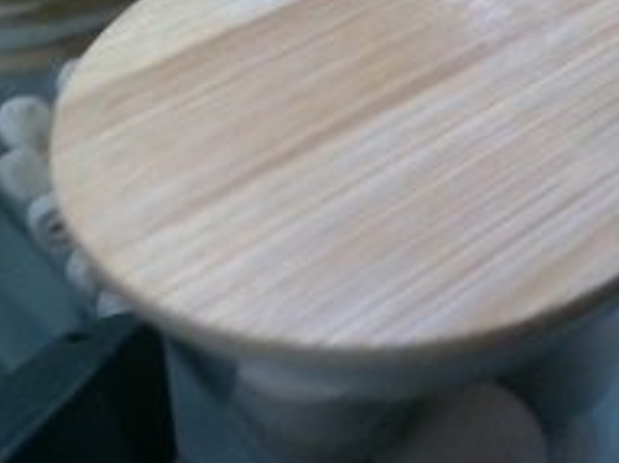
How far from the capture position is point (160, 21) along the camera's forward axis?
0.083 m

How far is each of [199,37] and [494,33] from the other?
0.102 ft

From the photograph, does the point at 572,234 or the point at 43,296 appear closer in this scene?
the point at 572,234

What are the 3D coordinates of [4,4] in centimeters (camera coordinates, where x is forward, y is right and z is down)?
(9.6, -3.7, -2.8)

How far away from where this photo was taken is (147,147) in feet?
0.225

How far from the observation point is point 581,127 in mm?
61

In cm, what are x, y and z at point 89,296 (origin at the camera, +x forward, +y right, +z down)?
(15.4, -4.5, 1.4)

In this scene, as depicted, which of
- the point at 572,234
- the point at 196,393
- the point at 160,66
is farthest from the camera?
the point at 196,393

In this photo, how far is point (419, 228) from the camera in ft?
0.185

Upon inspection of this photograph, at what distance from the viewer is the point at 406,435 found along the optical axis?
7.9 cm

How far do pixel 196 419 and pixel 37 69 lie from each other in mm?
72

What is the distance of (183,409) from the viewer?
0.146 m

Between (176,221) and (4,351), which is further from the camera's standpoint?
(4,351)

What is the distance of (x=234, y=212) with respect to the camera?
6.1 centimetres

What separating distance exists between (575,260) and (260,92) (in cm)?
3.5

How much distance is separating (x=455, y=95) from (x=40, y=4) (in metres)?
0.058

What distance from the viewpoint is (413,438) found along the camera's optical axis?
0.080 metres

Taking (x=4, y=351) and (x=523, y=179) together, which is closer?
(x=523, y=179)

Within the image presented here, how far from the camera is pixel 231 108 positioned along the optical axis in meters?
0.071

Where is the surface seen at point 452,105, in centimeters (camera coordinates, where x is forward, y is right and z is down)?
(6.6, 1.3, -1.2)

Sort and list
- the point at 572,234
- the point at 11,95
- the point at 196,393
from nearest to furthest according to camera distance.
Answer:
the point at 572,234
the point at 11,95
the point at 196,393

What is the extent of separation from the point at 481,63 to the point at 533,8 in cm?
1.1

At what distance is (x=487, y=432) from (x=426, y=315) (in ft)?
0.119
